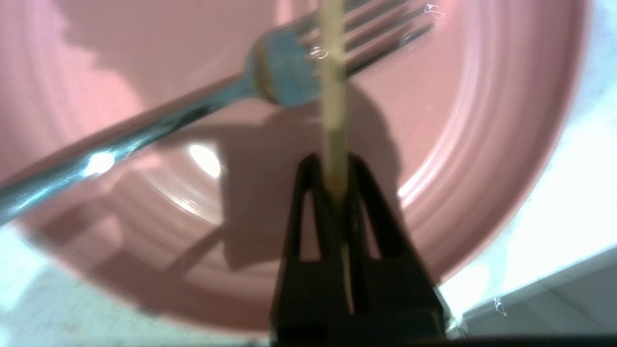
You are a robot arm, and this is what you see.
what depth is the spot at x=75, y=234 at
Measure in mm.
114 mm
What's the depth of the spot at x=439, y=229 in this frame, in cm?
12.9 cm
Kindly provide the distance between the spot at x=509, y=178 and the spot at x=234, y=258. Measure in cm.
11.4 cm
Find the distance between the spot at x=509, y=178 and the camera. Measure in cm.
11.9 cm
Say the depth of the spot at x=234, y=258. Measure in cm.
13.2 cm
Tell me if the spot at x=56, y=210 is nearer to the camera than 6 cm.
no
